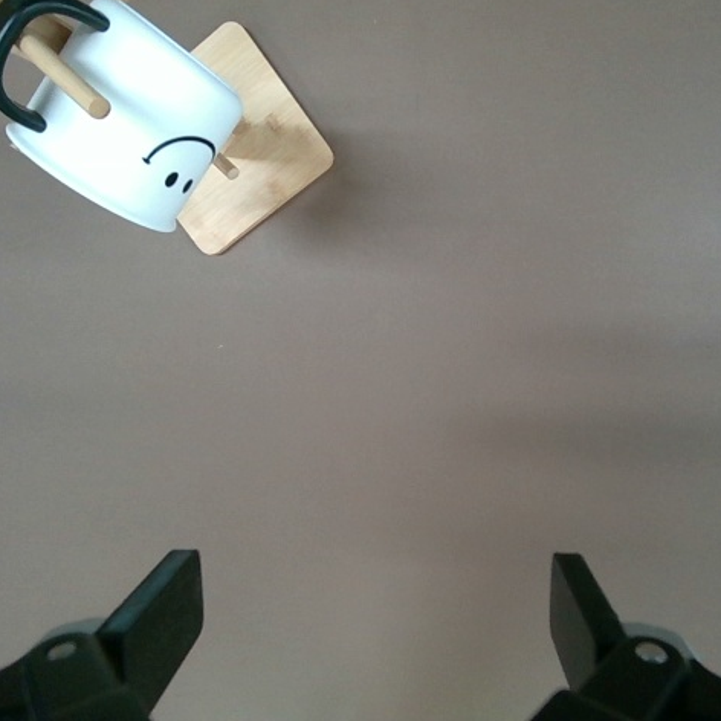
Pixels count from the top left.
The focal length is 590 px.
the cup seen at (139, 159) horizontal side vs hand	left
axial distance tip to the cup (inches)	5.9
the cup above/below tool axis (wrist cam) (inches; count up as positive)	+6.0
